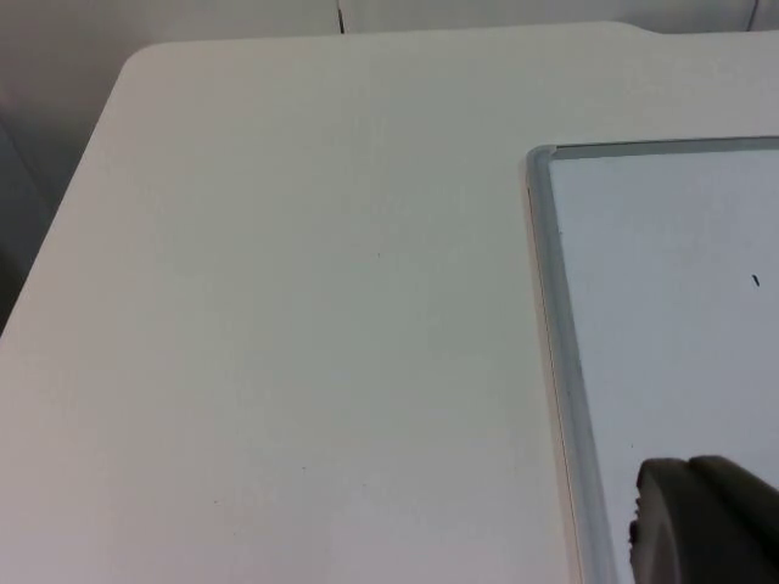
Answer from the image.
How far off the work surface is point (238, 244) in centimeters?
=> 0 centimeters.
